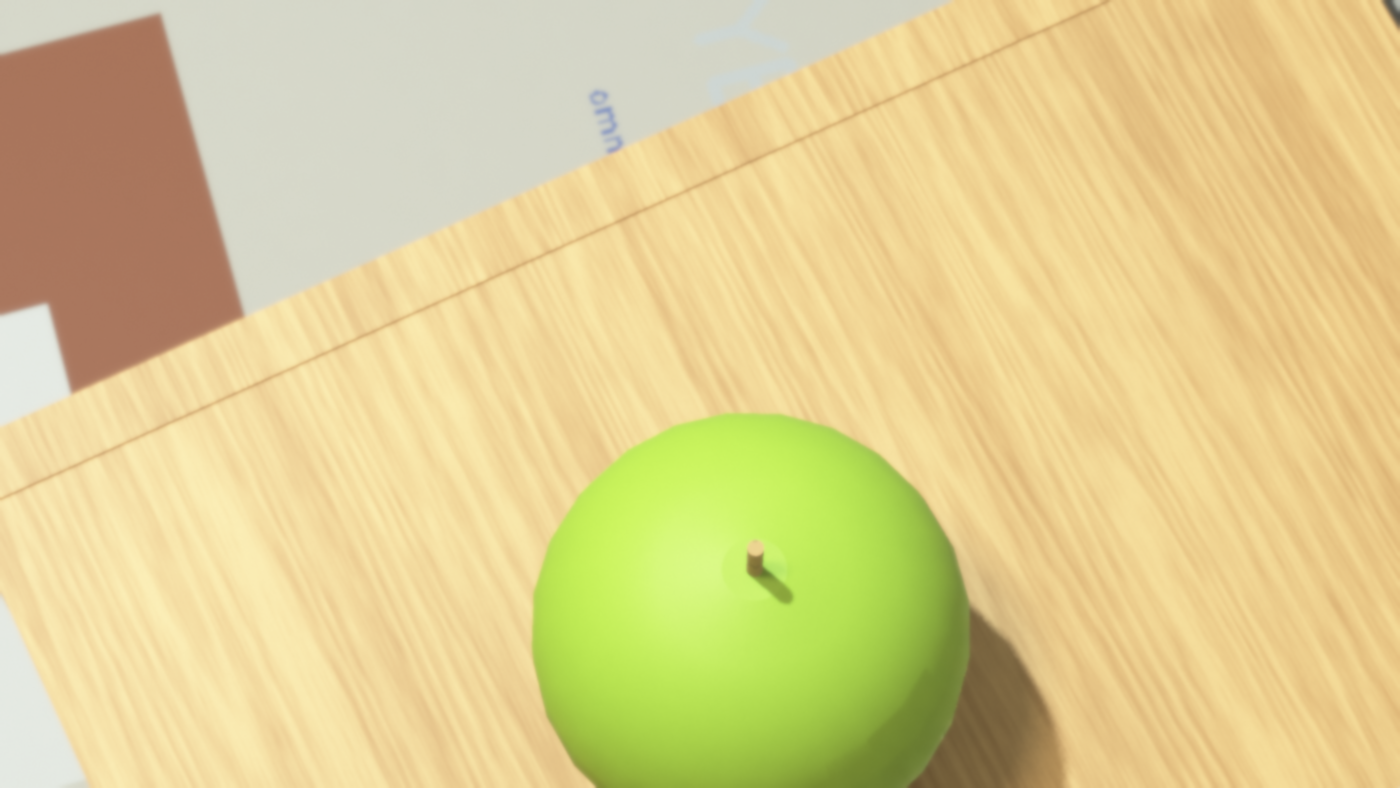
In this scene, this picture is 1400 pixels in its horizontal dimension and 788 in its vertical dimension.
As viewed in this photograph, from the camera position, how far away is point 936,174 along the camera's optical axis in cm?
71.4

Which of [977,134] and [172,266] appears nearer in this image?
[977,134]

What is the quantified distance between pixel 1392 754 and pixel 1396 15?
579 millimetres

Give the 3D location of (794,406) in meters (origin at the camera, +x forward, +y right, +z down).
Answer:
(0.699, 0.016, 0.002)

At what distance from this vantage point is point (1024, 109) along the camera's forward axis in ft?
2.36

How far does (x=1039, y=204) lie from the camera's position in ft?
2.34

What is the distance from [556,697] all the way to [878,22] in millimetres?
628

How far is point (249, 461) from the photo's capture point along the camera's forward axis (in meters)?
0.69

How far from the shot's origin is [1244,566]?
0.69 meters

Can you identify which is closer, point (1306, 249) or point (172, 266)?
point (1306, 249)

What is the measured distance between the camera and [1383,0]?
4.025 ft

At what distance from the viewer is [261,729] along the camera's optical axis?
67.9cm

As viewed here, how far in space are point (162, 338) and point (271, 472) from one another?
51.8cm

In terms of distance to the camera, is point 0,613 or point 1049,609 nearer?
point 1049,609

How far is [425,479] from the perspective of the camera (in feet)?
2.28

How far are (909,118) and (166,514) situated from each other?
0.14 meters

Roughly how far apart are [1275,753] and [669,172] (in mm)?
142

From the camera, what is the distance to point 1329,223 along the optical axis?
2.334 feet

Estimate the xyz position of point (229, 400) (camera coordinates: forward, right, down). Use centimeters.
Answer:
(69.9, -7.8, 0.1)

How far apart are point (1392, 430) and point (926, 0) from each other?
0.56m

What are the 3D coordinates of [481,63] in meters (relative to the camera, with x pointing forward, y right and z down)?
(1.236, -0.064, -0.097)
